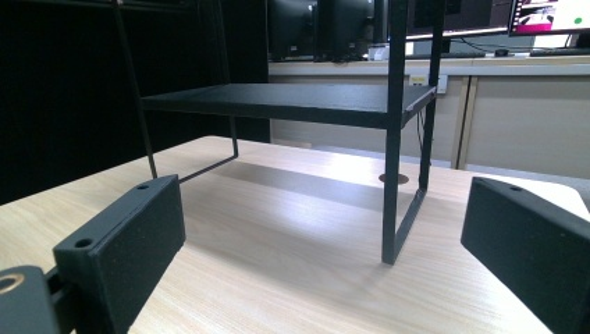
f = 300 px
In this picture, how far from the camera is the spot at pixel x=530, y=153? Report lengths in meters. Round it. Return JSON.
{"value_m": 0.58}
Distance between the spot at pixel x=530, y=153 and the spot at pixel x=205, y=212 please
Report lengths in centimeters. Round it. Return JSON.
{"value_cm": 63}
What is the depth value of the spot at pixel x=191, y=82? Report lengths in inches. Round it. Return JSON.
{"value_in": 27}
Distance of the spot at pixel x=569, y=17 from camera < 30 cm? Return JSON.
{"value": false}
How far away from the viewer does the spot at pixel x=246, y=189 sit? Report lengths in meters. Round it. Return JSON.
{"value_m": 0.29}
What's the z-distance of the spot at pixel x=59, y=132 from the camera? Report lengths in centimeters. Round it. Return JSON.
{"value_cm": 51}
